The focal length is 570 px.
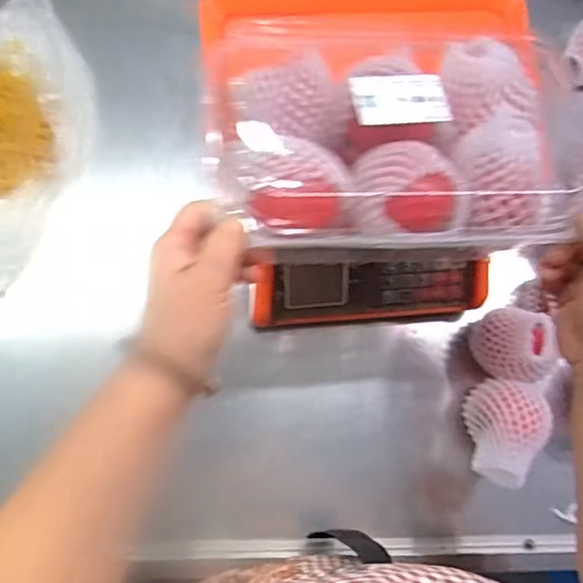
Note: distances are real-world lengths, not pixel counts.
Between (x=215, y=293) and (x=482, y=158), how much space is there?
0.20 metres

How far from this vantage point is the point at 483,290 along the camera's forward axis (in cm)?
56.7

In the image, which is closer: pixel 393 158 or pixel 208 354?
pixel 208 354

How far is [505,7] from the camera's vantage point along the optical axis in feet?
1.68

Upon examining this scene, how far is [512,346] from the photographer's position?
532mm

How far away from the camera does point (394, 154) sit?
0.40 m

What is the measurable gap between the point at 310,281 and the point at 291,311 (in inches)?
1.36

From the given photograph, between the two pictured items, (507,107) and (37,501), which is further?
(507,107)

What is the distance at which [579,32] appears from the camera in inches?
24.79

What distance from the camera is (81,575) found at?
0.32m

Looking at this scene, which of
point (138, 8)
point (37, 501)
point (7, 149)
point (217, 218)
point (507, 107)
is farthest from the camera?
point (138, 8)

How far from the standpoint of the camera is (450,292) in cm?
57.0

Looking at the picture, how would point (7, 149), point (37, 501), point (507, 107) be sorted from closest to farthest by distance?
point (37, 501) → point (507, 107) → point (7, 149)

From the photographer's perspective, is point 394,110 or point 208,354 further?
point 394,110

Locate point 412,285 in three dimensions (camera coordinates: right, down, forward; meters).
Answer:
(0.117, -0.005, 0.561)

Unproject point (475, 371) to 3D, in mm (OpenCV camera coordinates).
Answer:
(189, 83, 592)

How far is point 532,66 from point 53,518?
50.9 centimetres

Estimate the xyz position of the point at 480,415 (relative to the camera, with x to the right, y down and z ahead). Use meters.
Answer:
(0.178, 0.118, 0.539)

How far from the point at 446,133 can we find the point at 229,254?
7.75 inches

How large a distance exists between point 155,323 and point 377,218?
0.517ft

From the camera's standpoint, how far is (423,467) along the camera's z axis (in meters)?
0.67

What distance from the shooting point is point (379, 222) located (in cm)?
37.9

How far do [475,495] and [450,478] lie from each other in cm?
3.4
